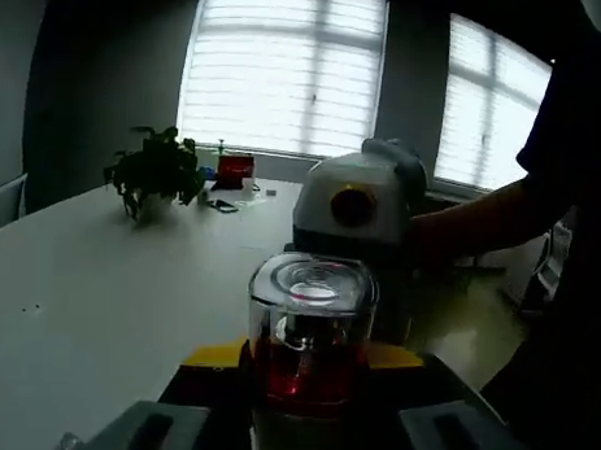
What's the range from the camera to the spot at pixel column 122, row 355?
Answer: 0.339 m
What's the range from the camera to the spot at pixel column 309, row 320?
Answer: 0.082 m
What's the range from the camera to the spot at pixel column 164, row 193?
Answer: 0.844 m
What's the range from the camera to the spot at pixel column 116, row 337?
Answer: 0.372 m
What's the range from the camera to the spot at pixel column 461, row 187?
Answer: 2.387 m
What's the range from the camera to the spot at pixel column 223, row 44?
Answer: 2.059 m
